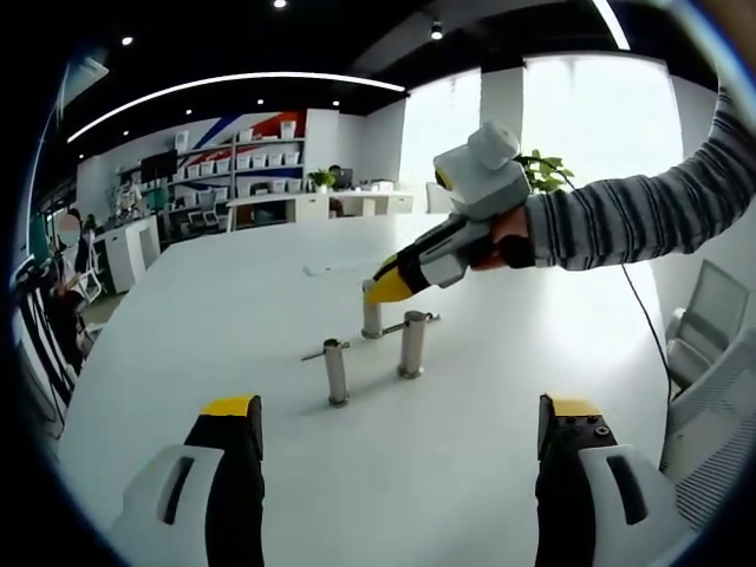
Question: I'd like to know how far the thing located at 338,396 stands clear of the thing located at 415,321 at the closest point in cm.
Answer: 5.6 cm

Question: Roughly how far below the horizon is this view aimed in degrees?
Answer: 24°

